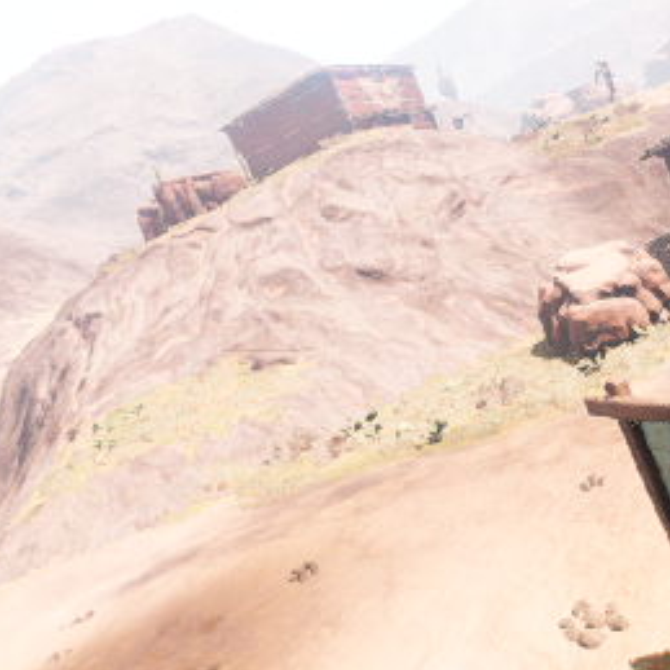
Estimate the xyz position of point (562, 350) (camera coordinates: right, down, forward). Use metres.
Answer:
(5.38, 0.35, 18.70)

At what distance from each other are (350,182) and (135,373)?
31.5 feet

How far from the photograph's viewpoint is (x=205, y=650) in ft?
37.6

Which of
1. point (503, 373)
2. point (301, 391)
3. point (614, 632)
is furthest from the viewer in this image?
point (301, 391)

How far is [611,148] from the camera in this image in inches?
1296

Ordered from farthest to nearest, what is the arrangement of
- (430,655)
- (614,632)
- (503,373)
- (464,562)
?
(503,373)
(464,562)
(430,655)
(614,632)

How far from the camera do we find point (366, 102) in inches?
1863

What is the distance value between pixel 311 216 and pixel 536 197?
7857 millimetres

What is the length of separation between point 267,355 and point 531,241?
30.8 ft

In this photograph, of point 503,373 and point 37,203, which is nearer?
point 503,373

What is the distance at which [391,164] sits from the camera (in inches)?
1155

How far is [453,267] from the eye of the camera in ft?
85.5

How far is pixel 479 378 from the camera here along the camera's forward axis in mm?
20715

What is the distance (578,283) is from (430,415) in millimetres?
4490

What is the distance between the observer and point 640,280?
1736 centimetres

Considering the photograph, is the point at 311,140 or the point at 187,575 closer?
the point at 187,575

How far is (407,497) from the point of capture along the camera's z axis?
45.3ft

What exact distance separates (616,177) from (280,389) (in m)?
17.2

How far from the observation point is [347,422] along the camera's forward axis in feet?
70.1

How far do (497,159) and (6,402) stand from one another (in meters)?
21.5

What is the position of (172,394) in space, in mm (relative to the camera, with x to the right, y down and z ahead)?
(-4404, 1666, 24626)

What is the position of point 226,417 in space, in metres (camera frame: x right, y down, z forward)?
(-2.53, 2.05, 21.44)

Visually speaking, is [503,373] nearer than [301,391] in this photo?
Yes
